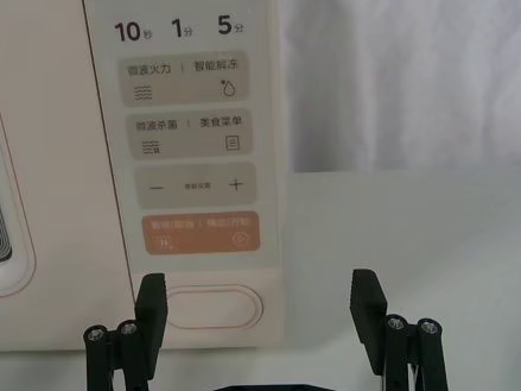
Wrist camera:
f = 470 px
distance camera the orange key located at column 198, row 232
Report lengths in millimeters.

235 millimeters

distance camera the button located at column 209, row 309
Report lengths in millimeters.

251 millimeters

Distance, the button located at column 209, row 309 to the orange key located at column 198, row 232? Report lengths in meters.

0.048 meters

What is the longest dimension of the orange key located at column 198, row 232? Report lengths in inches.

2.3 inches

